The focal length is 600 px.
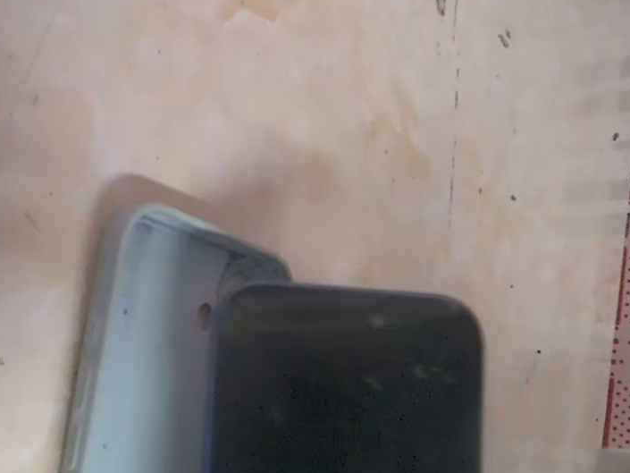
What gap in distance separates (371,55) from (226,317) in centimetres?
14.7

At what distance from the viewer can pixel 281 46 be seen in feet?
0.73

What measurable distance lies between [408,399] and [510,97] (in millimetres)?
266

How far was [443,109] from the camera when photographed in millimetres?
328

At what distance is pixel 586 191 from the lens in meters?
0.52

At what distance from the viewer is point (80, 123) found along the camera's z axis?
0.491ft

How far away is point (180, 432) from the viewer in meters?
0.18

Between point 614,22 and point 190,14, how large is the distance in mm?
456

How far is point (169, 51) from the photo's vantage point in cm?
17.7

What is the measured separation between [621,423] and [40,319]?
0.64 meters

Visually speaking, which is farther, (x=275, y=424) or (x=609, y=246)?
(x=609, y=246)

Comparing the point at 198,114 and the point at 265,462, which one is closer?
the point at 265,462

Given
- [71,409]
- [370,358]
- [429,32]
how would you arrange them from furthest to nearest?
1. [429,32]
2. [370,358]
3. [71,409]

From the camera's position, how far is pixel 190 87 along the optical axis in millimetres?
184

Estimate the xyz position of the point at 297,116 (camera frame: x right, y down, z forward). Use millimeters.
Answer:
(-9, -38, 229)

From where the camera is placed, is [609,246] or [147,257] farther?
[609,246]

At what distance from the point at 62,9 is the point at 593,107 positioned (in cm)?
45.4

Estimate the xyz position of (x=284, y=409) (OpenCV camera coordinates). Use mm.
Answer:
(-8, 41, 156)

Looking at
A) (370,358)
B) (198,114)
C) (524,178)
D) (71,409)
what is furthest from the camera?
(524,178)

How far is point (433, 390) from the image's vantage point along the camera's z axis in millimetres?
169

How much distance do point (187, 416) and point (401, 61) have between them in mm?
177

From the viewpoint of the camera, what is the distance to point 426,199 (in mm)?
314

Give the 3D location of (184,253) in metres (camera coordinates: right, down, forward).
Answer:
(-0.039, 0.004, 0.180)
